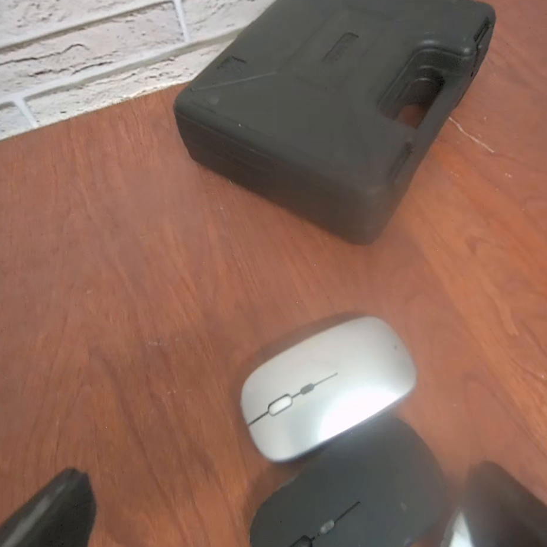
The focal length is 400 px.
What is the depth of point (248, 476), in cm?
24.1
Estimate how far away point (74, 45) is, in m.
0.39
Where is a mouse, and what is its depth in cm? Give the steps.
Pixel: (345, 373)
Edges: (248, 427), (403, 343)
Span in pixels = sqrt((403 - 248)^2 + (427 - 343)^2) = 176 px
Real span ≈ 10.8 cm
Distance from the camera = focal length * real span / span in pixels = 400 * 10.8 / 176 = 24.5 cm
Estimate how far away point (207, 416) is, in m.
0.26
